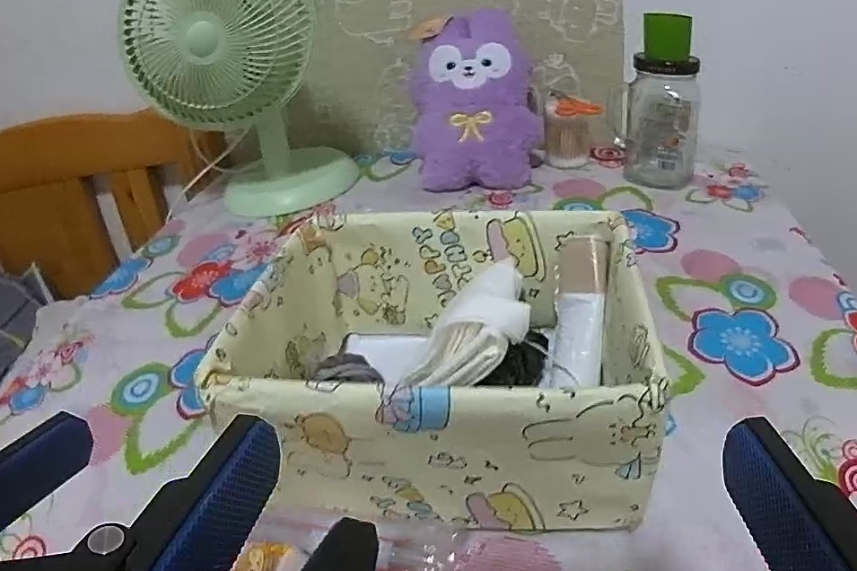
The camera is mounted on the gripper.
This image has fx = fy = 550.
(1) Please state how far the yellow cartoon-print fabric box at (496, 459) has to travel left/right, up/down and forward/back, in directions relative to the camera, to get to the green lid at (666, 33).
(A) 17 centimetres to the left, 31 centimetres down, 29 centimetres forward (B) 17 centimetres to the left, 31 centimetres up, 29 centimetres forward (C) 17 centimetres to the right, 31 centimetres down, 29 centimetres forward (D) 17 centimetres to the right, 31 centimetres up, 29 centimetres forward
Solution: D
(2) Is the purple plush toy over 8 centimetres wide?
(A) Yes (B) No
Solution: A
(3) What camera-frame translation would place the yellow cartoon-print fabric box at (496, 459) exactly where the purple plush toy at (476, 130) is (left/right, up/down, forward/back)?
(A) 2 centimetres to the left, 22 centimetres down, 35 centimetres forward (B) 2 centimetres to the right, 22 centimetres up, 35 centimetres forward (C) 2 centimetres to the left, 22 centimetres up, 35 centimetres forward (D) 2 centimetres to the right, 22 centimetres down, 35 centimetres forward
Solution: C
